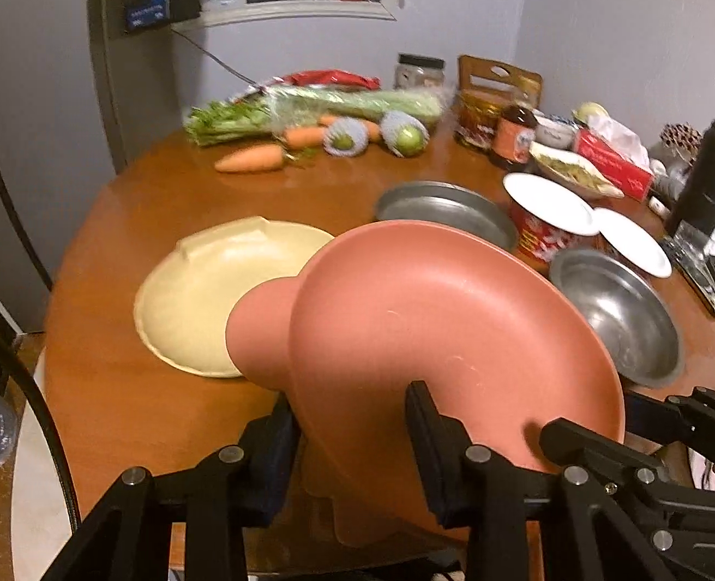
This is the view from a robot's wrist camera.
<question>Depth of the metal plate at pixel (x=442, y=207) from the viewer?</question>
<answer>13.6 inches</answer>
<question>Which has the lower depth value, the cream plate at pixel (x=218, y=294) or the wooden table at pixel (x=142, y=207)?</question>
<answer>the cream plate</answer>
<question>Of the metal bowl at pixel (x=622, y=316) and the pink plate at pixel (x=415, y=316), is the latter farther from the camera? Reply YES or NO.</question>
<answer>NO</answer>
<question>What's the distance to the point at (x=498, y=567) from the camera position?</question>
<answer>1.6 inches</answer>
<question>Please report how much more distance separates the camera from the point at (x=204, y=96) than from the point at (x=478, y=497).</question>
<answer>42.6 inches</answer>
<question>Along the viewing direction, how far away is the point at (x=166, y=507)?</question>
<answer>2.3 inches</answer>
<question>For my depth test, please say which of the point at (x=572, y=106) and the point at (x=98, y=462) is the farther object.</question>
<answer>the point at (x=572, y=106)</answer>
